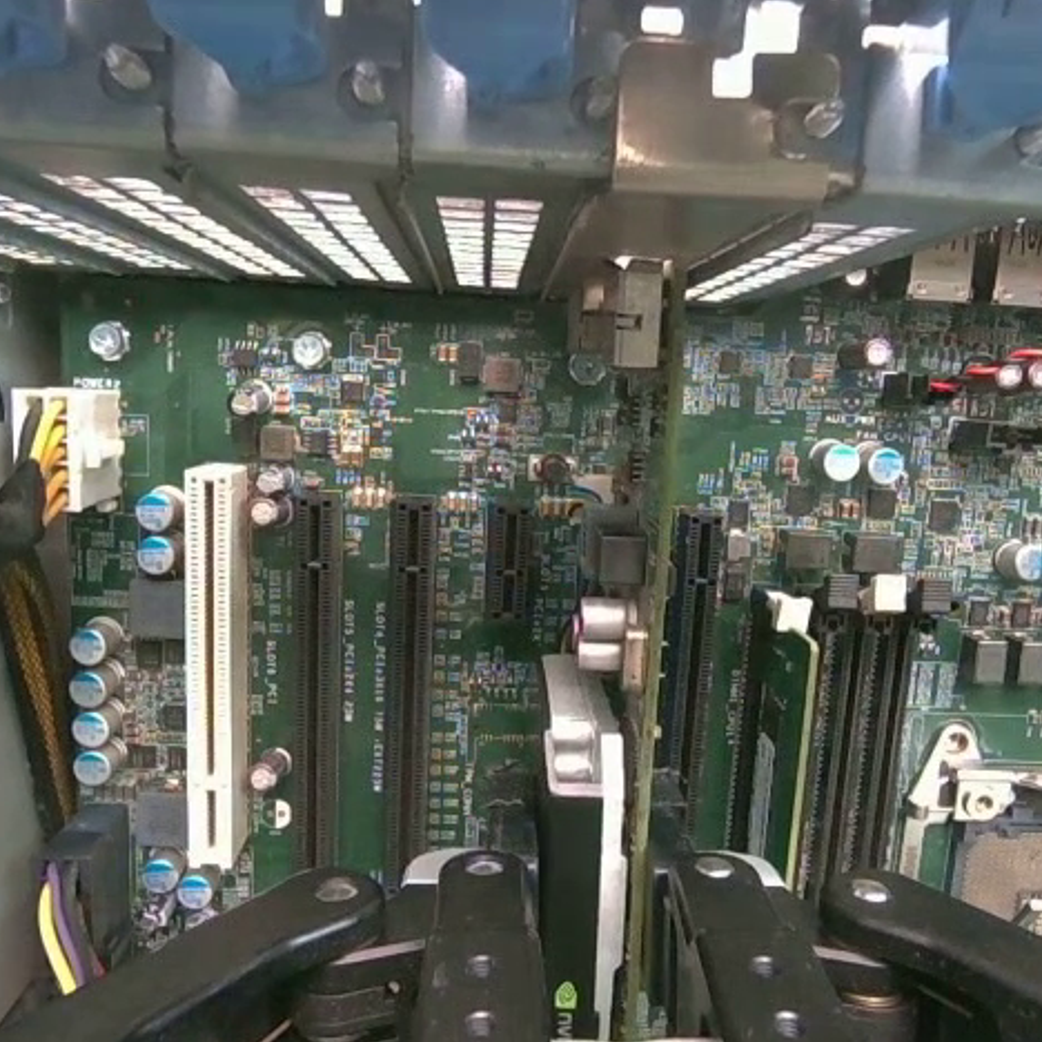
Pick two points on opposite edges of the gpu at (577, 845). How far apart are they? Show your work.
True size ~ 1.2 cm
Opposite edges: (540, 846), (622, 845)
Apparent size = sqrt((622 - 540)**2 + (846 - 845)**2) = 82 px
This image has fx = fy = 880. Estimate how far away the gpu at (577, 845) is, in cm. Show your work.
Distance from the camera = focal length * true size / apparent size = 880 * 1.2 / 82 = 12.9 cm
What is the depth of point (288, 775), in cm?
20.0
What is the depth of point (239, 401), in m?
0.185
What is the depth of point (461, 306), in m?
0.187
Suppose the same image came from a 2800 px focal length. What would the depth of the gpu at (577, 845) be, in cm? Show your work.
Distance from the camera = focal length * true size / apparent size = 2800 * 1.2 / 82 = 41.0 cm
